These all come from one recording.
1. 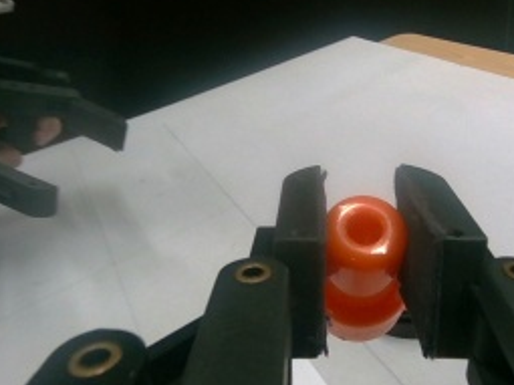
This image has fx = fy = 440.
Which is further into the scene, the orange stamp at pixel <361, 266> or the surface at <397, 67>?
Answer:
the surface at <397, 67>
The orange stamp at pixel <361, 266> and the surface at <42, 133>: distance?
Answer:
0.289 meters
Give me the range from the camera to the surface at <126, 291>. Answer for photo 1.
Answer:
0.289 meters
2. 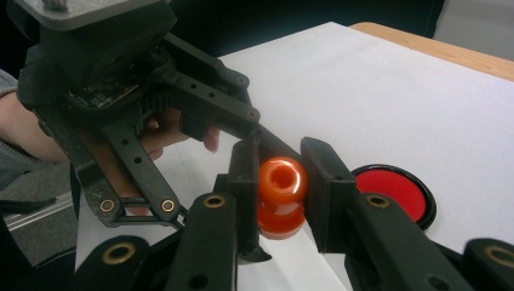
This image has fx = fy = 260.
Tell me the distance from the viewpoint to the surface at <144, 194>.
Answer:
0.109 meters
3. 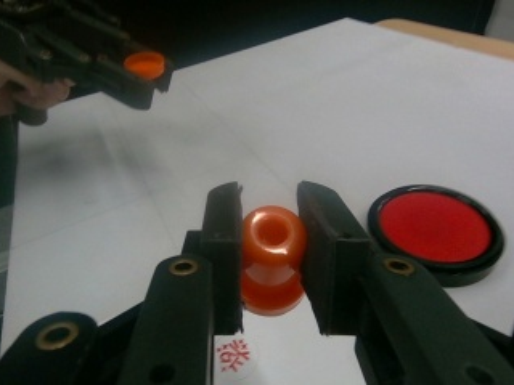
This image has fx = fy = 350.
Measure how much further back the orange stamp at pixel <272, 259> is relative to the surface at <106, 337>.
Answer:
0.024 meters
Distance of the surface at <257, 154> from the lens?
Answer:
0.297 meters
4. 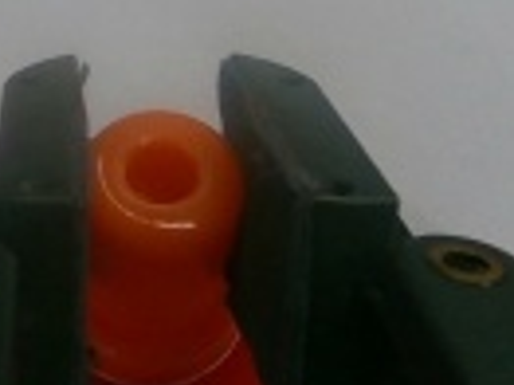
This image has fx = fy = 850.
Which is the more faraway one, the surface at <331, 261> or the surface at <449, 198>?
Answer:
the surface at <449, 198>
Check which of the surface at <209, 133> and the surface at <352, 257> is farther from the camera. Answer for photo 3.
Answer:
the surface at <209, 133>
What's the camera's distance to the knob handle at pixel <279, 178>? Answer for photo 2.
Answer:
0.091 meters
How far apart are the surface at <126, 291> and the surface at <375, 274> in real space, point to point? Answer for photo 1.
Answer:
0.230 meters
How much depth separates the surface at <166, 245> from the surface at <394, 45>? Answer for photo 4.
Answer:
0.073 meters
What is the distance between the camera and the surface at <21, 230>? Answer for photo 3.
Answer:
0.256 meters
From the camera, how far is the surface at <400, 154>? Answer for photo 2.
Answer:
0.250 meters
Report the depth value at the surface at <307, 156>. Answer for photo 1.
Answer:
0.366 meters
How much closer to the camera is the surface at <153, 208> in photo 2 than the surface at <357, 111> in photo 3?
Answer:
0.224 meters
